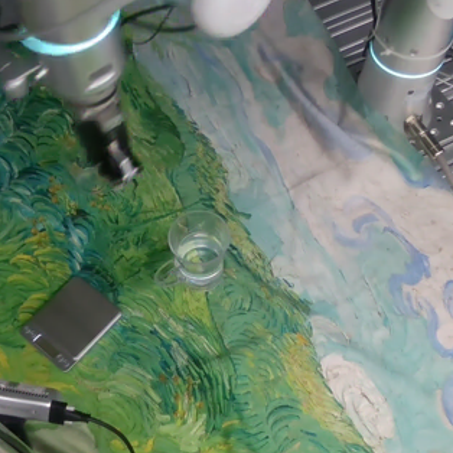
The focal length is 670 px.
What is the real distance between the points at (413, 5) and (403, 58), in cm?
10.2
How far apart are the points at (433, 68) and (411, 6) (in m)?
0.14
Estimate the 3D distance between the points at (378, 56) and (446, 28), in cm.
12.2
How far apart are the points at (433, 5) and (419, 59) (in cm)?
11.5
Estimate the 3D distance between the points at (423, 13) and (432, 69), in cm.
13.6
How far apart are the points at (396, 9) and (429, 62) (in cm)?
11.2
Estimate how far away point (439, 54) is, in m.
1.05
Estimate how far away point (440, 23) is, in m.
0.98
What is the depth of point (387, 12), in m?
1.02
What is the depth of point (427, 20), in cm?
97.3
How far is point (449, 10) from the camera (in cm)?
95.9
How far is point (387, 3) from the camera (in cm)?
101.5
